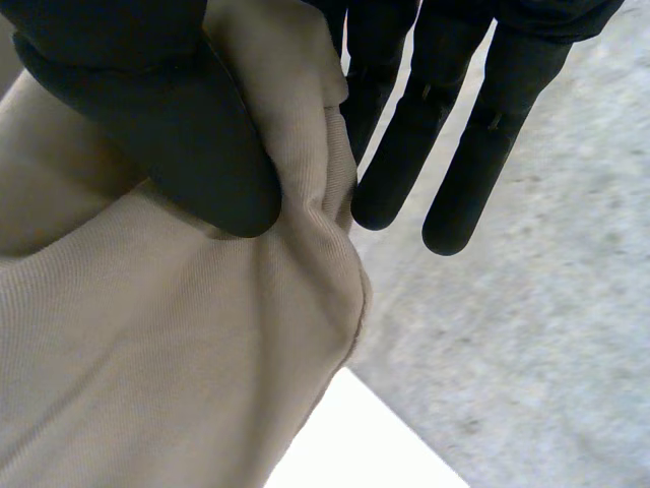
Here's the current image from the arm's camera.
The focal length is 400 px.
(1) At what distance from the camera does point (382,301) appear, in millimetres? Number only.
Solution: 682
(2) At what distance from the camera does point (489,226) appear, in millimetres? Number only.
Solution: 616
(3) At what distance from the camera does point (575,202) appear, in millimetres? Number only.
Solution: 562
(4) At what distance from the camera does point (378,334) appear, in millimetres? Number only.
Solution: 678
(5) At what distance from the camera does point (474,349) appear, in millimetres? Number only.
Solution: 600
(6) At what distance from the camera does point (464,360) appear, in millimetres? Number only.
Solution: 605
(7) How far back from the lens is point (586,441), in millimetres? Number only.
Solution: 518
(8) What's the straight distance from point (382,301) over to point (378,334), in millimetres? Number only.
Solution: 57
